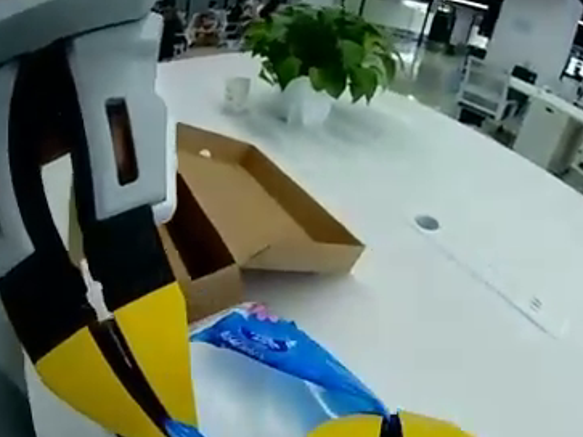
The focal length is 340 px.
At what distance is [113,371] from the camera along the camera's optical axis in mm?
76

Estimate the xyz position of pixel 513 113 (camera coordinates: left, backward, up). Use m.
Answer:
(-2.068, -2.685, 1.102)

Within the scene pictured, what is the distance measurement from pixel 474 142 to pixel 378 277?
693 mm

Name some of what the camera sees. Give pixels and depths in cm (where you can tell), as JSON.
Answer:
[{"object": "brown shoe box", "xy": [244, 219], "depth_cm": 39.0}, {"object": "potted plant", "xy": [323, 47], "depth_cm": 66.4}, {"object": "pack", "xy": [259, 378]}, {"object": "white cup", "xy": [238, 92], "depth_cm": 86.3}]

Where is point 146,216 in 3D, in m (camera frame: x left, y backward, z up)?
(0.040, -0.088, 0.001)

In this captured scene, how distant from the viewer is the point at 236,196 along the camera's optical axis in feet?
1.450

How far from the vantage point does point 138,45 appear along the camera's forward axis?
0.088m

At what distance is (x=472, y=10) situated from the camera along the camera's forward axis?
460.7cm

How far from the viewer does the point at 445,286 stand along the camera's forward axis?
39.6 cm

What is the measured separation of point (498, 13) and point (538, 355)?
603.0 cm

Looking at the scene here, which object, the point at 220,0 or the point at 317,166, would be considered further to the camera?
the point at 220,0

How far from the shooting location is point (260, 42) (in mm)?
712

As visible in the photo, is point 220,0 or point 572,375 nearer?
point 572,375

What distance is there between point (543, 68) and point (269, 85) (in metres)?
5.096

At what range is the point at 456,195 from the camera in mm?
597

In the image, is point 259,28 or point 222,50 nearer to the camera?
point 259,28

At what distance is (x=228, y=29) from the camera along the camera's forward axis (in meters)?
5.420

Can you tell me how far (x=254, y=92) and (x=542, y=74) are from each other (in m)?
5.168
